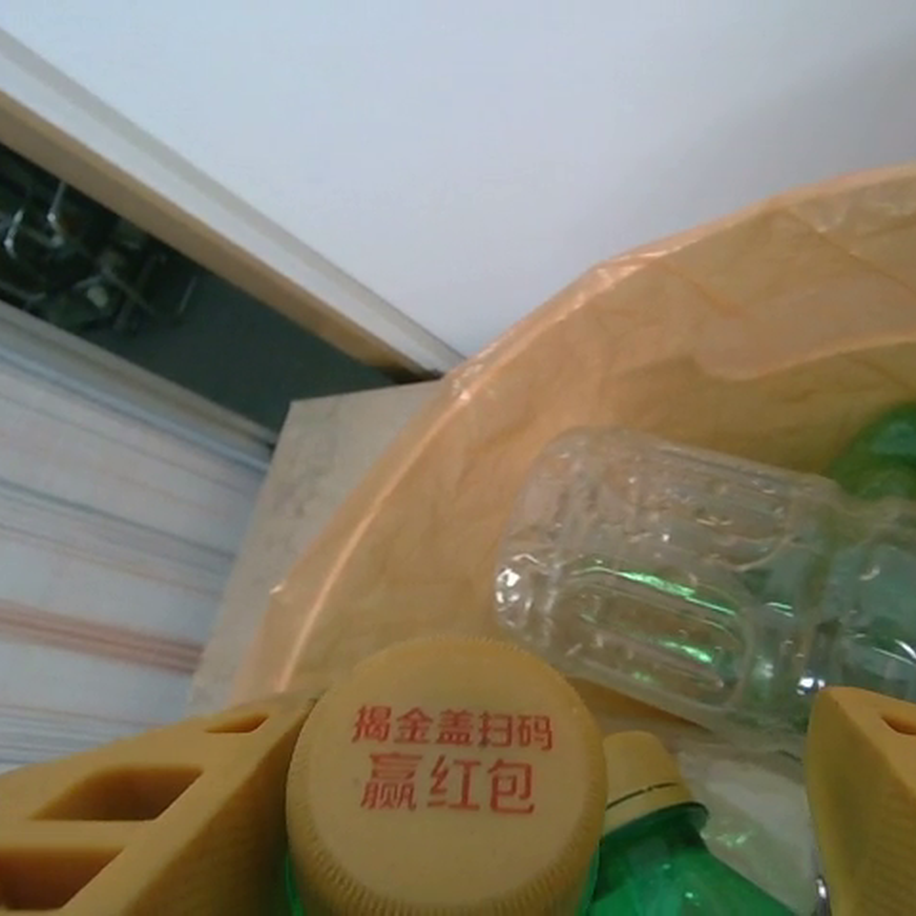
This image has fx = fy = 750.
Can you tell whether the yellow cap near (445, 791) is farther from the camera or closer to it than the bottle near (712, 586)? Answer: closer
Toward the bottle near (712, 586): must the yellow cap near (445, 791) shift left or right in the frame? Answer: right
